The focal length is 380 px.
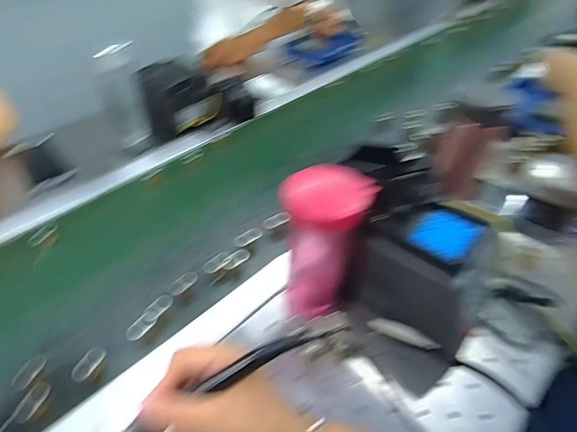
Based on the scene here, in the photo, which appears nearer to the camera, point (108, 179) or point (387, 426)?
point (387, 426)

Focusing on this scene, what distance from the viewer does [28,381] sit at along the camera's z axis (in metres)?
0.35

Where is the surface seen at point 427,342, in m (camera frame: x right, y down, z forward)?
(0.139, 0.131, 0.438)

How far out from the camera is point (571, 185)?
0.71 m

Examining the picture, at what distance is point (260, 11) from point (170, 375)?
1.04 m

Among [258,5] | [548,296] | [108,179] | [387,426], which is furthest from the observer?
[258,5]

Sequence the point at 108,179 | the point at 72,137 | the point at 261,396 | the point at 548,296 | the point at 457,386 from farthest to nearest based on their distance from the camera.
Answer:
1. the point at 72,137
2. the point at 108,179
3. the point at 548,296
4. the point at 457,386
5. the point at 261,396

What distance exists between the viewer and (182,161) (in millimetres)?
642

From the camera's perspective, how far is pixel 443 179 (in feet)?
1.83

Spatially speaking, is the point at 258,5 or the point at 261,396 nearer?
the point at 261,396

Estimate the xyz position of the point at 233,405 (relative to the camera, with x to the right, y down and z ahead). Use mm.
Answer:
(-41, 132, 274)

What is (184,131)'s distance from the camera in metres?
0.73

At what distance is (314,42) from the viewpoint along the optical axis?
1156 millimetres

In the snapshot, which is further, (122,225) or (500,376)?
(122,225)

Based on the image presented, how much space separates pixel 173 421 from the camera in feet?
0.88

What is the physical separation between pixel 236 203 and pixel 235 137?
0.561ft

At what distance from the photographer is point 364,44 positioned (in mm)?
1154

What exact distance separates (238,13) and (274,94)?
1.180ft

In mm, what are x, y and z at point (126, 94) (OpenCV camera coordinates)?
(-285, -213, 617)

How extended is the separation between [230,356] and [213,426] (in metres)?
0.05

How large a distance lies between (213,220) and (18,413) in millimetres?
330

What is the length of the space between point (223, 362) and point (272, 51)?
108.2cm

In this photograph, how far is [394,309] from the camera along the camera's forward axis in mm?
448
